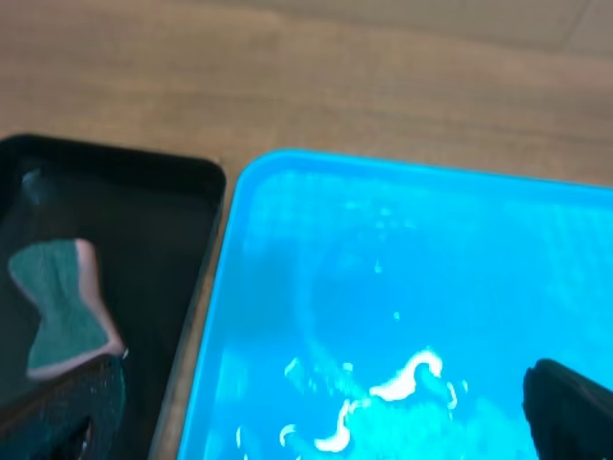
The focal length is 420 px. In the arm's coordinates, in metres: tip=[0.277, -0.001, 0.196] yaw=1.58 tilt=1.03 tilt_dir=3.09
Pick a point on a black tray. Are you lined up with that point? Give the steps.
Black tray: at (50, 189)
Where the gripper would land if lowered straight down: (286, 453)
Error right in the picture ≈ -0.210 m
Error up in the picture ≈ 0.191 m
Picture right, in the arm's axes = (cos(yaw), sin(yaw)) = (cos(1.58), sin(1.58)) = (-0.009, 1.000)
Picture up, in the arm's axes = (-sin(yaw), cos(yaw)) = (-1.000, -0.009)
Move = error right · picture right + error up · picture up = -0.210 · (-0.009, 1.000) + 0.191 · (-1.000, -0.009) = (-0.189, -0.212) m
Goal = tip + move = (0.277, -0.001) + (-0.189, -0.212) = (0.088, -0.213) m
Length of the move = √((-0.189)² + (-0.212)²) = 0.284 m
Lined up (within 0.02 m)? 0.284 ≥ 0.02, so no
